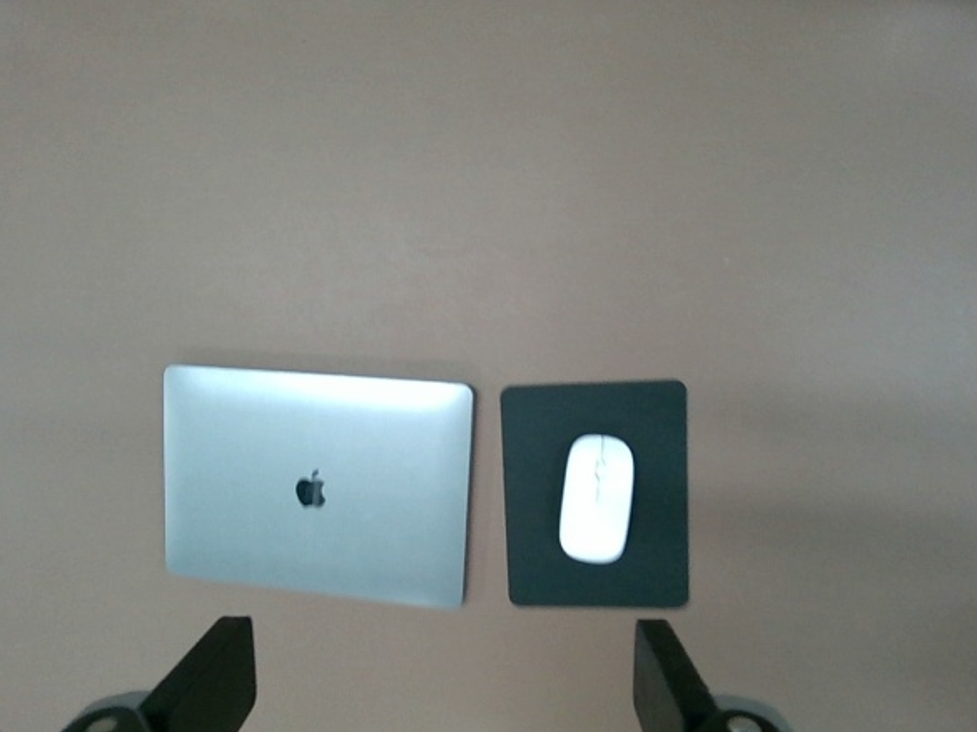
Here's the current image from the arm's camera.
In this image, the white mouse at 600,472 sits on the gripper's right.
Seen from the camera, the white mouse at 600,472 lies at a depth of 56.7 cm.
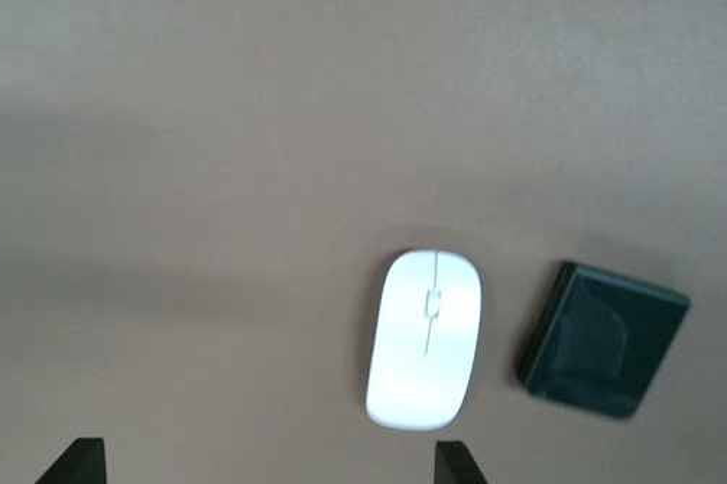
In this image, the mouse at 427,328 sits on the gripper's right.
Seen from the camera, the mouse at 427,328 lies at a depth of 30.6 cm.
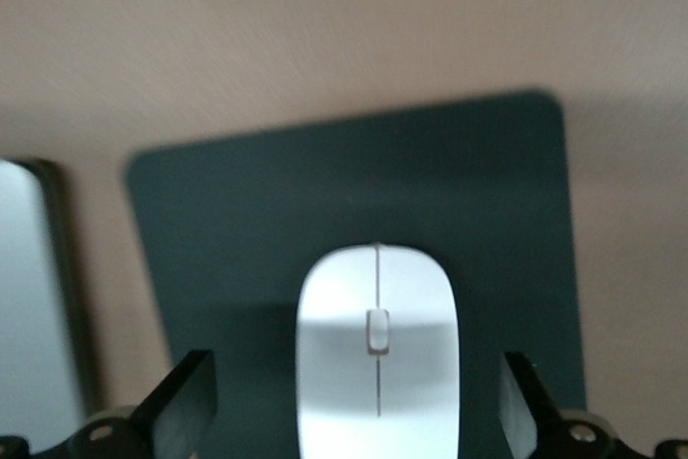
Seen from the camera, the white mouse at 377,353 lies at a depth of 16.9 cm.
